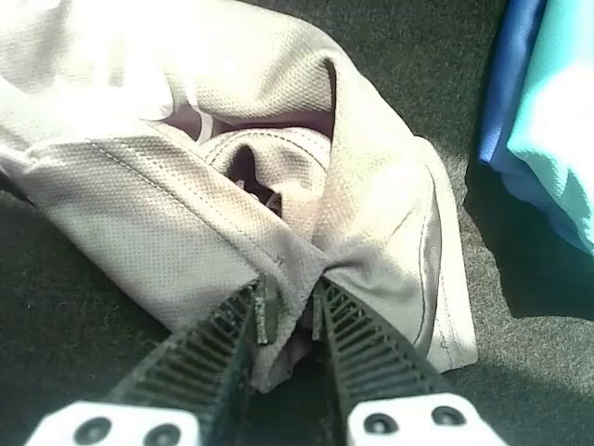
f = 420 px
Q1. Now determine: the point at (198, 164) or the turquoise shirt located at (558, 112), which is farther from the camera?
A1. The turquoise shirt located at (558, 112)

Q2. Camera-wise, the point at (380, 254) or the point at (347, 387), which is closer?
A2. The point at (347, 387)

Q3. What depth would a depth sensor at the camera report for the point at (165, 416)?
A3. Approx. 7.3 centimeters

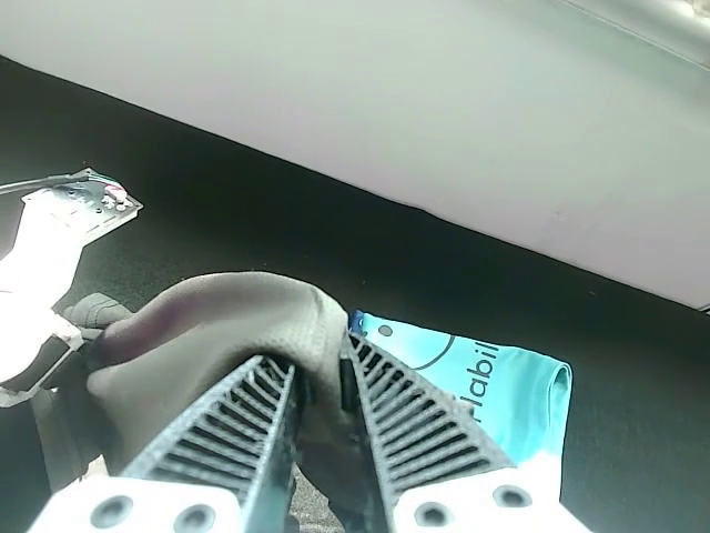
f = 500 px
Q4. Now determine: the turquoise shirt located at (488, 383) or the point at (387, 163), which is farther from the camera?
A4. The point at (387, 163)

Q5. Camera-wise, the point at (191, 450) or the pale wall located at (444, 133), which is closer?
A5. The point at (191, 450)

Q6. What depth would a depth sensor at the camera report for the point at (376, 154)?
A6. Approx. 48.6 centimeters

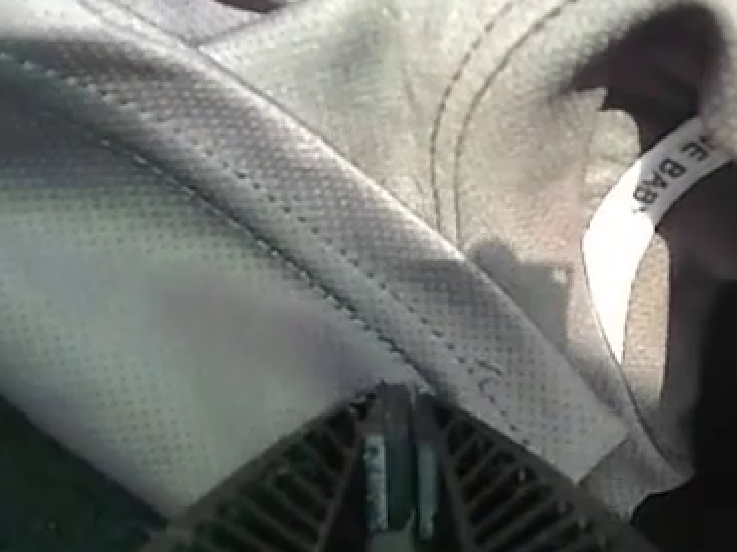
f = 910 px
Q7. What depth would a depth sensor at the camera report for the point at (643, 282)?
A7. Approx. 12.9 centimeters

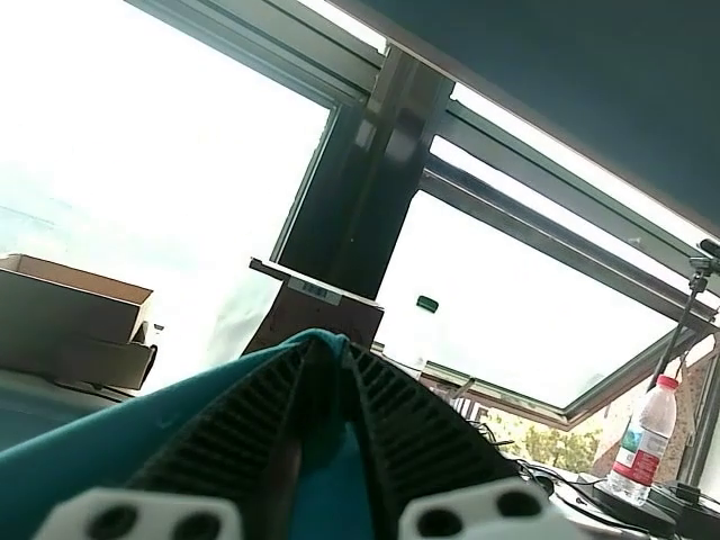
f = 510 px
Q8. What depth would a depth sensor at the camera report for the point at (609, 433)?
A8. Approx. 135.3 centimeters

